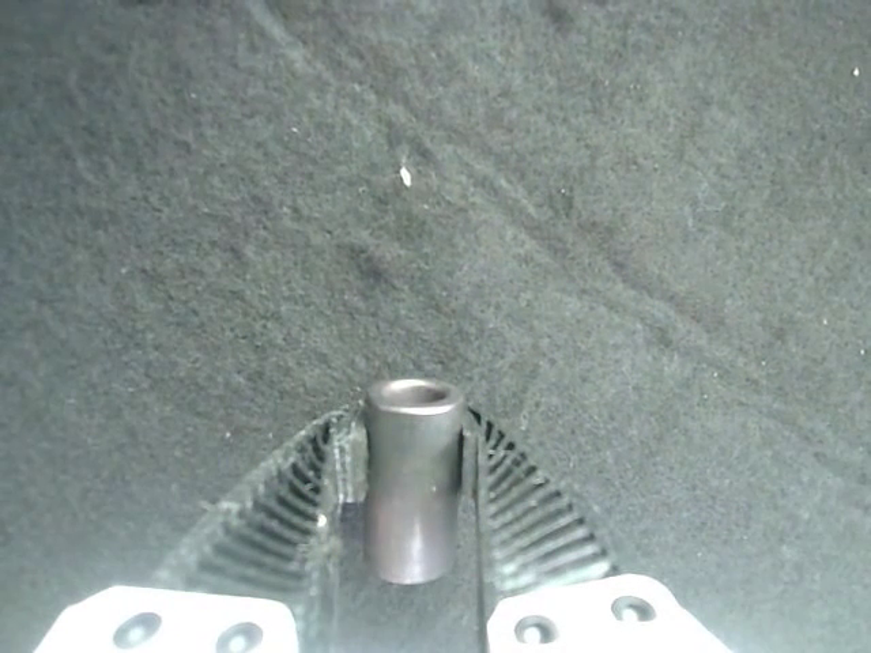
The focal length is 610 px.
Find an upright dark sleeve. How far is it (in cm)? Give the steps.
Pixel: (411, 491)
Opposite edges: (415, 380), (415, 582)
Size in pixels = 582 - 380 = 202 px
Actual size ≈ 3.9 cm
Depth = focal length · actual size / size in pixels = 610 · 3.9 / 202 = 11.8 cm
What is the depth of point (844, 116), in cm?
15.2
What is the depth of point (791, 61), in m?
0.15
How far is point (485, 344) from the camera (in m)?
0.14
